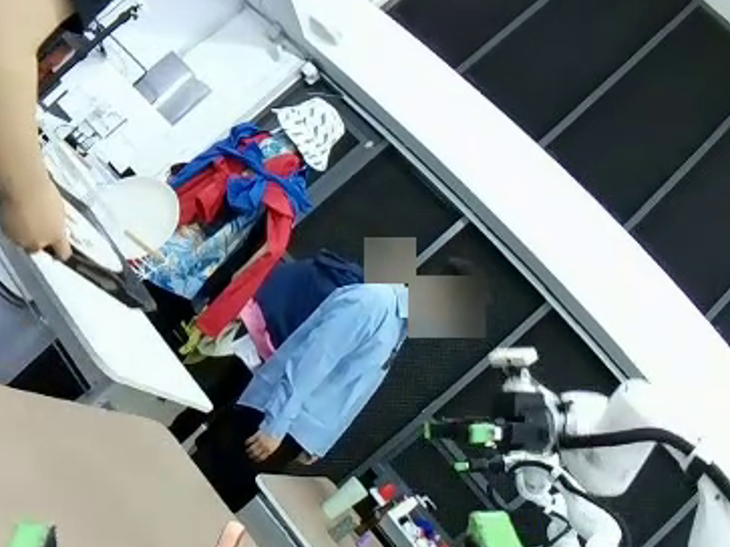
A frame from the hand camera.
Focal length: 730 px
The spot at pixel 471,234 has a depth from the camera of 458 centimeters.
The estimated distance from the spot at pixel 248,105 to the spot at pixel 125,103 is 87 centimeters.
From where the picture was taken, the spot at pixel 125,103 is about 481 centimeters away.
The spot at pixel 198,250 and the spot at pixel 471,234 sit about 247 centimeters from each other.
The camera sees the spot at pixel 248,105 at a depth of 480 centimeters.
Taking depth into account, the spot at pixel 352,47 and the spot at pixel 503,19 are 103 centimeters apart.
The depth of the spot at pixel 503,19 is 467 centimeters.
